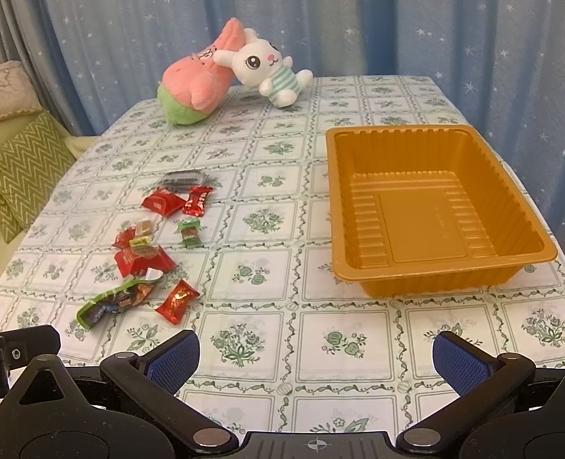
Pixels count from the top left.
more distant: the spot at pixel column 394, row 398 or the spot at pixel column 113, row 116 = spot at pixel column 113, row 116
Distance (the spot at pixel column 490, row 19, the spot at pixel column 536, row 139) (cm) = 35.0
the spot at pixel column 534, row 121 depth (from camera) (cm) = 76.2
proximity winner the spot at pixel column 536, row 139 vs the spot at pixel column 274, row 298 = spot at pixel column 274, row 298
